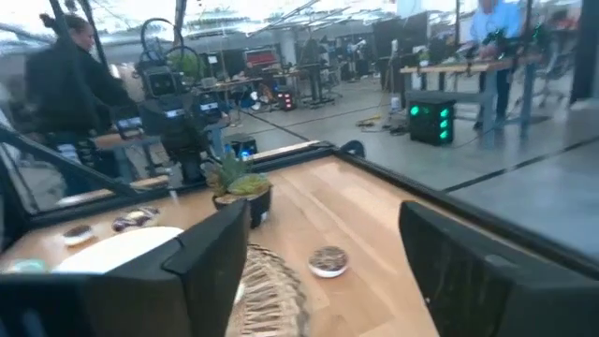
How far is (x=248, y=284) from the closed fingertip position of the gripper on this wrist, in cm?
29.6

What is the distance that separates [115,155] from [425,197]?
6.601 feet

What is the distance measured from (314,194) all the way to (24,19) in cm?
256.6

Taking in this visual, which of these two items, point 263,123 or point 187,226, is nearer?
point 187,226

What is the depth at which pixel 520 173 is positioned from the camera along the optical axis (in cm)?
260.8

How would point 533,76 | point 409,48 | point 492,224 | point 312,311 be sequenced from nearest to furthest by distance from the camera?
point 312,311, point 492,224, point 533,76, point 409,48

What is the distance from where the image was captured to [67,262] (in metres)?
0.426

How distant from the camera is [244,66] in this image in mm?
4771

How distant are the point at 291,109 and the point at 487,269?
17.278ft

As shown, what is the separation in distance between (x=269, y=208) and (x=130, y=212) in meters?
0.290

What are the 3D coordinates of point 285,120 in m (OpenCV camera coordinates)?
(-0.241, -0.746, 4.848)

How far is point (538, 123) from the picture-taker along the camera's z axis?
3.833m

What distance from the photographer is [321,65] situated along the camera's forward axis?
500.0cm

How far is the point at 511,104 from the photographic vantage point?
354.1 centimetres

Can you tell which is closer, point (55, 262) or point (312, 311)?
point (312, 311)

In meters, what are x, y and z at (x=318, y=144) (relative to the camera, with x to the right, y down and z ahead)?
(0.051, -0.066, 0.886)

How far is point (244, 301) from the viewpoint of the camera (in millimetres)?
342

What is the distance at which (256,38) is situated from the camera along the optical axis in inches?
185.91

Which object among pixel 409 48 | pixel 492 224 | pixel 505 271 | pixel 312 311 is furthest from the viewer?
pixel 409 48

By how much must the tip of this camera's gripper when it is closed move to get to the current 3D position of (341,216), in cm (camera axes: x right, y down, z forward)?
(5.6, 6.4, 39.8)

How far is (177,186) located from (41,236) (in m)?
0.269

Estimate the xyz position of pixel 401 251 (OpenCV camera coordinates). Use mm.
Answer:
(132, 110, 398)

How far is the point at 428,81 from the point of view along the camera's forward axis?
3.983 m

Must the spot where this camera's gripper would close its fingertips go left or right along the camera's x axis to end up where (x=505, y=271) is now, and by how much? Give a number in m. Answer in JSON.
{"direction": "right", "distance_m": 0.031}

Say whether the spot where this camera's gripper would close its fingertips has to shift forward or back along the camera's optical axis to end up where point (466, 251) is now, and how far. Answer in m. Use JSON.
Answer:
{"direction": "back", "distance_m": 0.037}

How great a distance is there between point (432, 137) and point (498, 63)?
3.252ft

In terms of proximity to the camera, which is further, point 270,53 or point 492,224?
point 270,53
